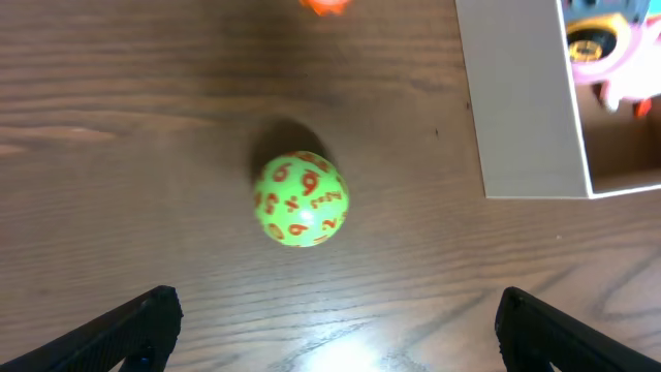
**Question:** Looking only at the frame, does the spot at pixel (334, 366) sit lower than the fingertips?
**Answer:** Yes.

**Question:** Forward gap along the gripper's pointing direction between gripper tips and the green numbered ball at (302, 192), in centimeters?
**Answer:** 11.2 centimeters.

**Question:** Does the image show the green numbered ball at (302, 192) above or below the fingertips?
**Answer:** Above.

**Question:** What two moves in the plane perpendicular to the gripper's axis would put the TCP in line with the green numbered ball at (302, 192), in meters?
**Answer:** Left 0.019 meters, down 0.022 meters.

